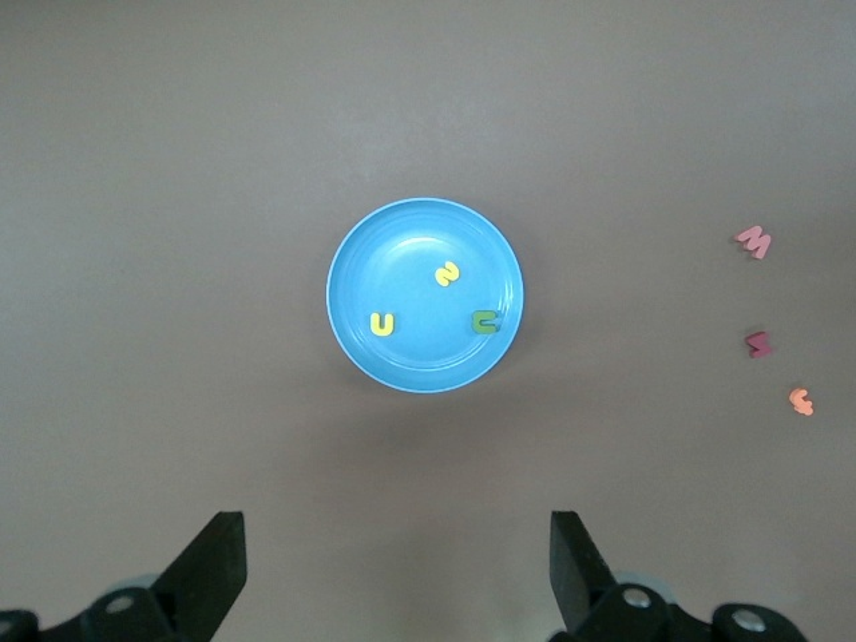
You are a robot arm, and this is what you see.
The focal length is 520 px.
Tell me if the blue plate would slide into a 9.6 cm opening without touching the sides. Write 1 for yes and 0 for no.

0

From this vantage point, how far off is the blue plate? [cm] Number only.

53.9

